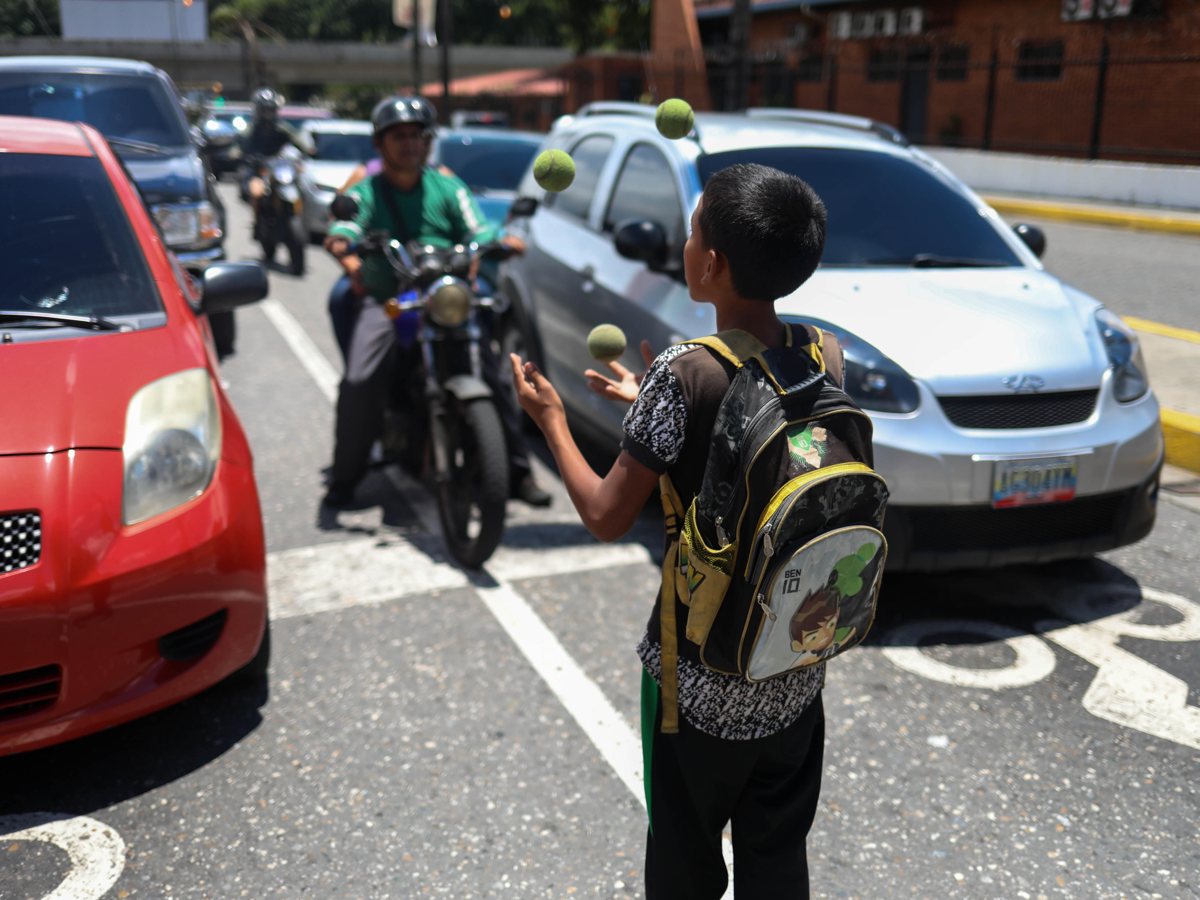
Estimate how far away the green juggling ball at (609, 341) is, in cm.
193.5
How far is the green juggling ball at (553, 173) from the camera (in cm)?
202.5
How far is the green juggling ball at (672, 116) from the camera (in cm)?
209.8
